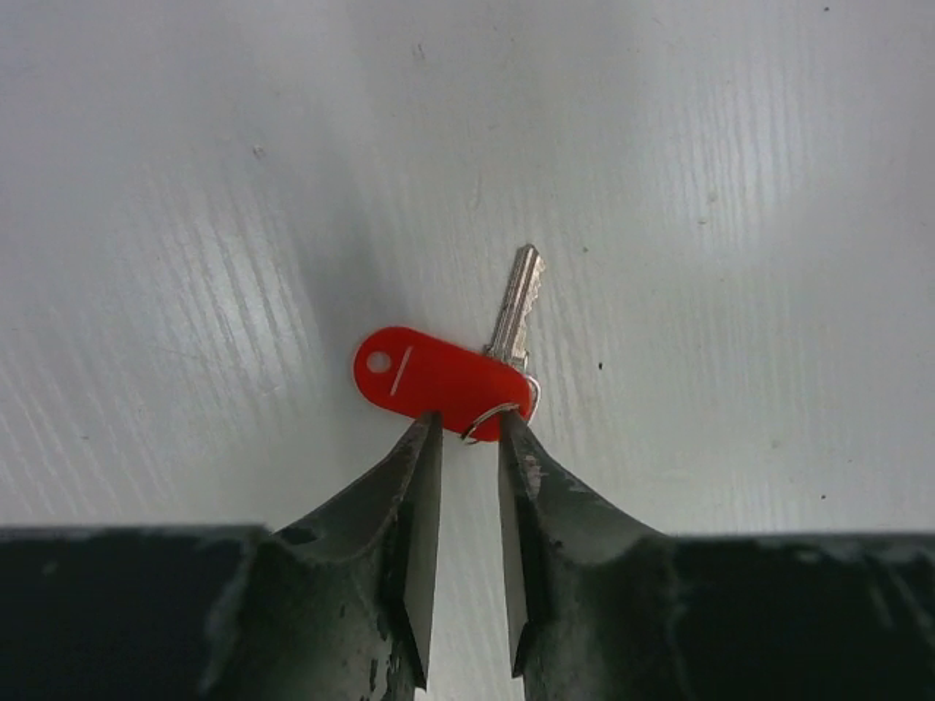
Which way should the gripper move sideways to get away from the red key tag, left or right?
right
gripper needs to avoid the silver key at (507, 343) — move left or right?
left
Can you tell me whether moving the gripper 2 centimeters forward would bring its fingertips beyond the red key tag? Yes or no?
Yes
